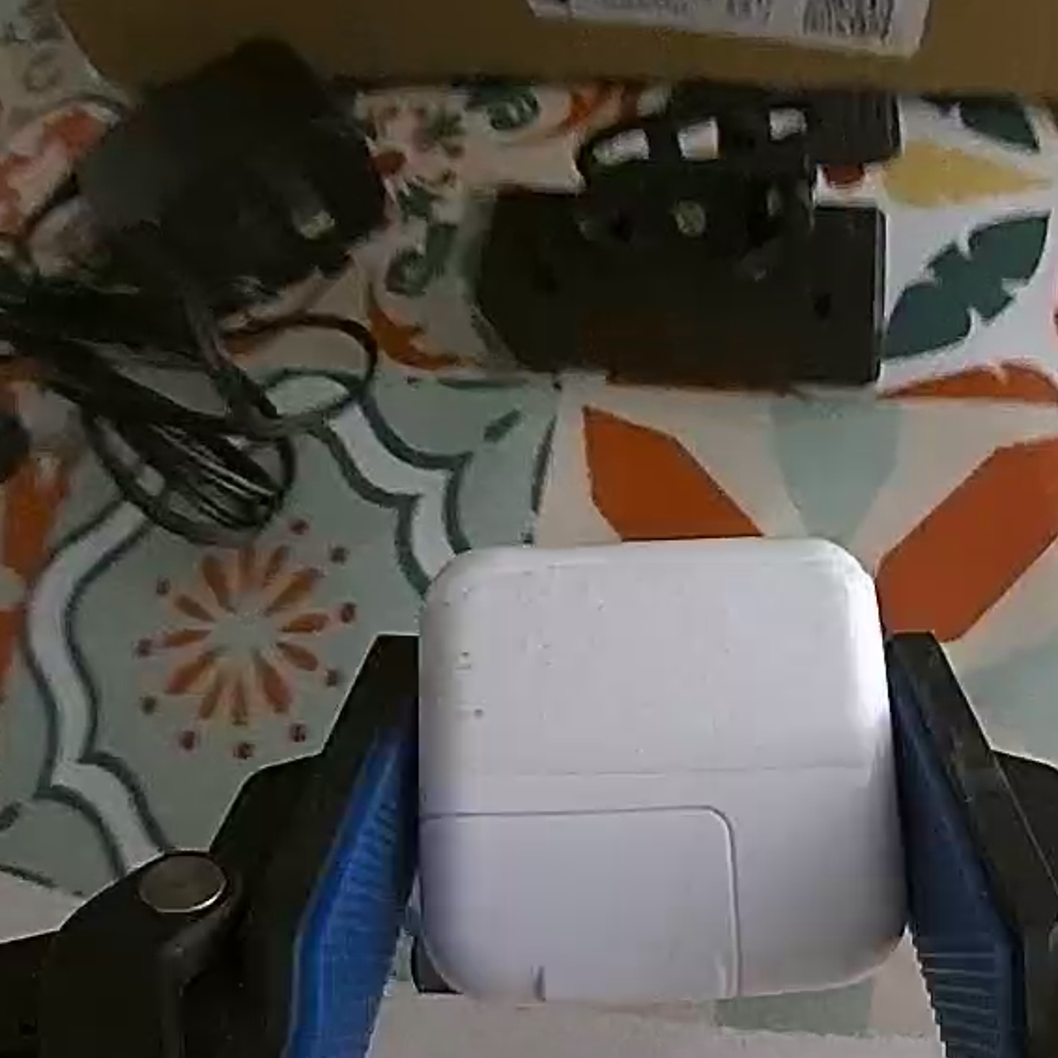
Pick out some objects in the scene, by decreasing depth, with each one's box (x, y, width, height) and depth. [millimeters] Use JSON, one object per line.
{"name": "black power adapter", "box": [75, 41, 310, 273], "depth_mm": 196}
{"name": "black plastic bracket", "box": [475, 181, 409, 208], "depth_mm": 178}

